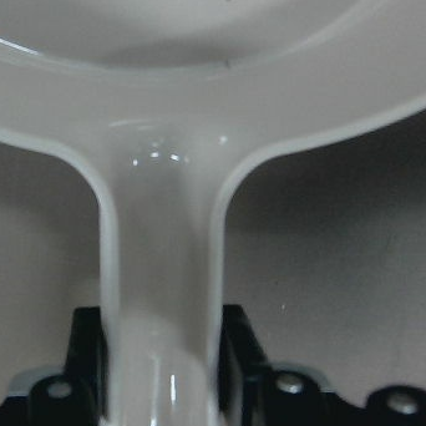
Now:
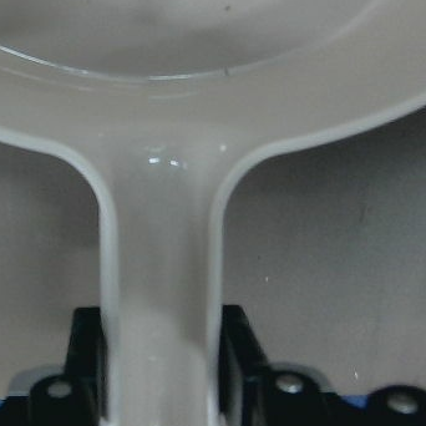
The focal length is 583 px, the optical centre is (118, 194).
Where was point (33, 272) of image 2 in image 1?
[33, 289]
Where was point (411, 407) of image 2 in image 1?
on the gripper
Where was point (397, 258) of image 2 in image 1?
[421, 291]
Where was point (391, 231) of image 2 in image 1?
[417, 261]
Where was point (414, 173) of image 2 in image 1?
out of view
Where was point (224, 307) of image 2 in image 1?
on the gripper
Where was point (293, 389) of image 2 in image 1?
on the gripper
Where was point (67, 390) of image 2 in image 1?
on the gripper
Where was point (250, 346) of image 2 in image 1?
on the gripper
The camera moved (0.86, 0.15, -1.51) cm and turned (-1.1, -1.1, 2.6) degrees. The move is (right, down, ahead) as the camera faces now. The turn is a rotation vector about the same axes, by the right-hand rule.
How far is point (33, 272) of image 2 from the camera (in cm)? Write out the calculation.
Same point in image 1: (33, 289)
Lens distortion: small
With the camera's turn undone = (33, 289) rotated by (1.1, 1.1, -2.6) degrees = (49, 281)
Parallax in x = 49 - 33 = 16 px
Pixels from centre = 49 - 118 = -69 px
Depth = (focal length * move right - pixels from centre * move ahead) / parallax = (583 * 0.86 - (-69) * (-1.51)) / 16 = (501.38 - 104.19) / 16 = 397.19 / 16 = 24.8 cm
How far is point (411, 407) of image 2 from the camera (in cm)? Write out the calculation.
Same point in image 1: it moves with the camera, so can't triangulate
Depth by eye: about 10.1 cm
